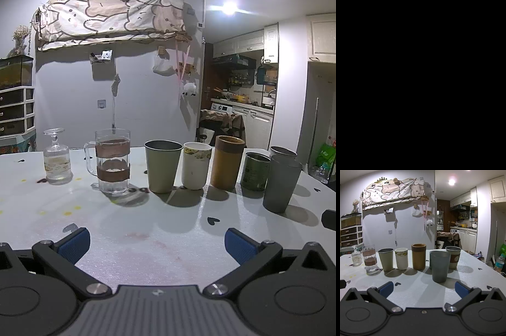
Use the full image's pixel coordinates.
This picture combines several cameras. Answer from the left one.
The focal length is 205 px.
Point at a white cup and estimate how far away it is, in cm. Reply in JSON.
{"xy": [196, 166], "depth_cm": 43.4}
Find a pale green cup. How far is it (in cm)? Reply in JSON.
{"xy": [163, 170], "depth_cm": 42.1}
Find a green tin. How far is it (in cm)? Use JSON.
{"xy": [256, 171], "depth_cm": 46.4}
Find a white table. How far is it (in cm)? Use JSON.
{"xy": [130, 245], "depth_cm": 29.5}
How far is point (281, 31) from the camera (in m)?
1.403
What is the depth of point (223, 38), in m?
2.530
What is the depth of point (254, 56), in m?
2.285
